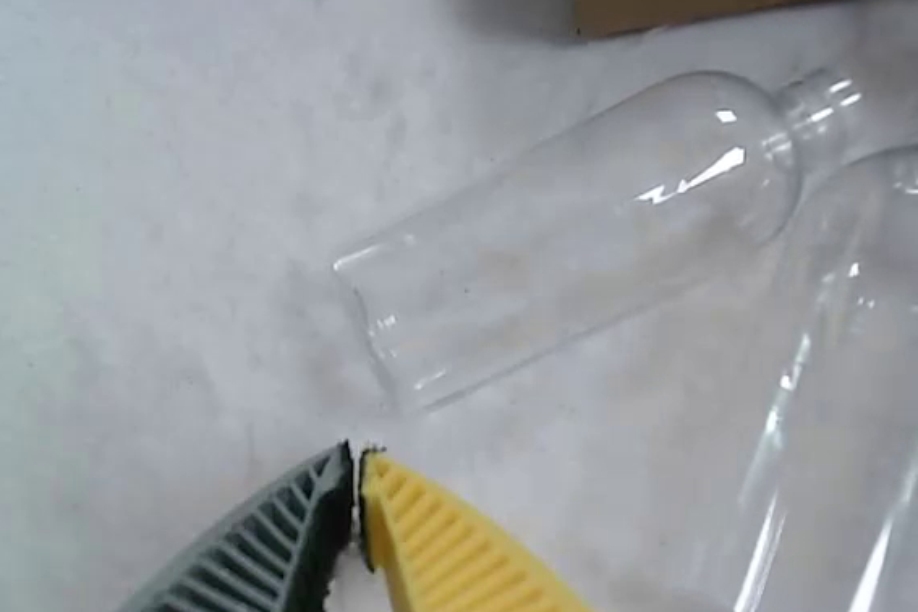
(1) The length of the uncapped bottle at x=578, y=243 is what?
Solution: 13.6cm
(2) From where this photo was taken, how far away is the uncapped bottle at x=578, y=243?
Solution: 17.4cm
